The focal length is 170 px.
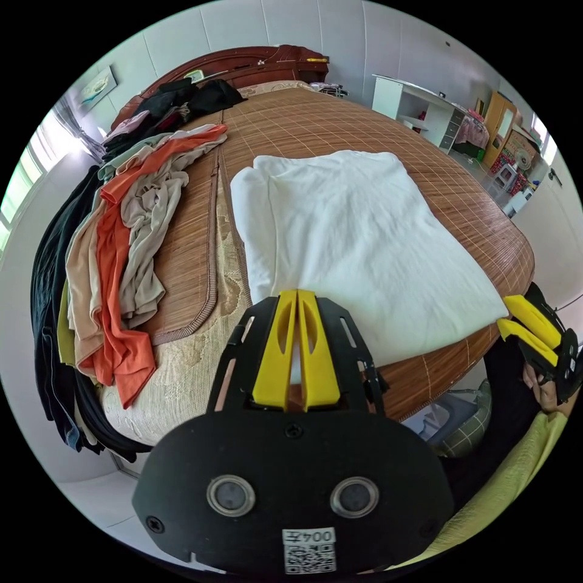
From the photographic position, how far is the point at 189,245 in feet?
0.940

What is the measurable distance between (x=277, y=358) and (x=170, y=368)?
20.5 centimetres

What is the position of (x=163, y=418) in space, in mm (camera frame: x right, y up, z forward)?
(-167, -156, 148)

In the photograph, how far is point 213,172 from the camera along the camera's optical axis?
0.372 metres

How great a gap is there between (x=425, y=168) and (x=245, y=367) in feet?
2.162

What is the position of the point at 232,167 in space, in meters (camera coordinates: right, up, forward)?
(-0.164, 0.348, 0.369)

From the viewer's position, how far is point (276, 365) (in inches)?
2.87

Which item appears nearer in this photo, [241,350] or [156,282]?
[241,350]

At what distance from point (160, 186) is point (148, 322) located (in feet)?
1.219

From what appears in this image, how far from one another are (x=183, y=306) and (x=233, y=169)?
1.231 feet

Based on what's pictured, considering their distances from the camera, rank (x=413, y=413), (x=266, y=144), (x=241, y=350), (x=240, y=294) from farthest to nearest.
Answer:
(x=266, y=144) > (x=240, y=294) > (x=413, y=413) > (x=241, y=350)

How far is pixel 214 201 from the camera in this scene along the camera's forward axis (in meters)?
0.325

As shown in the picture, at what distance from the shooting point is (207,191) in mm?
343

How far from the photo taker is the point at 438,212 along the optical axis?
0.885 ft

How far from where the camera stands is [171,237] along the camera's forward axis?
0.303 metres

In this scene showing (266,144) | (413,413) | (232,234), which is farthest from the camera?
(266,144)

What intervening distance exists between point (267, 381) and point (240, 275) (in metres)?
0.208

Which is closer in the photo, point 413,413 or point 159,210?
point 413,413

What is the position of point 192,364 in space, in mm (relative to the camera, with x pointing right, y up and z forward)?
(-127, -85, 184)

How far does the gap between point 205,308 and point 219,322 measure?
3.6cm

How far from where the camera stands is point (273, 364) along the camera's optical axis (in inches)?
2.89

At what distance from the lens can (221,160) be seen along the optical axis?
39.7 cm

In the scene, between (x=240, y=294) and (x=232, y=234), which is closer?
(x=240, y=294)
